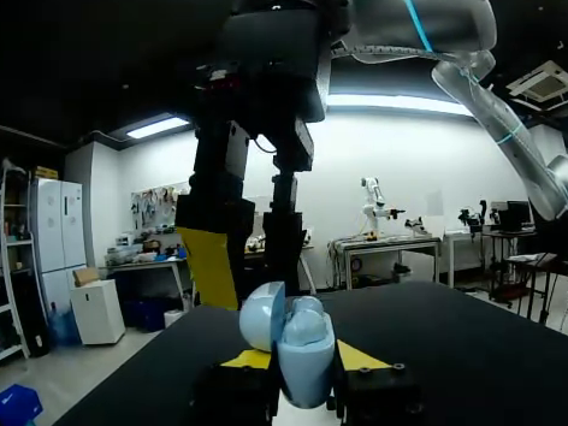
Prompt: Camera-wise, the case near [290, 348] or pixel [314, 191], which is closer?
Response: case near [290, 348]

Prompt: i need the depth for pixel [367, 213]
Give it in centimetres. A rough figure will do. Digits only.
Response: 274

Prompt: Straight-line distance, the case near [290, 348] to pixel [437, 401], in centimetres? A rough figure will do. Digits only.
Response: 22

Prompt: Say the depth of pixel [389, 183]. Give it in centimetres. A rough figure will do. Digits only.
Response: 305

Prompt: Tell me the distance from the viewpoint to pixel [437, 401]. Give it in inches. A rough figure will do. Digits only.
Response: 7

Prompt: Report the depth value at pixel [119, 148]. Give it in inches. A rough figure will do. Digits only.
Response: 136

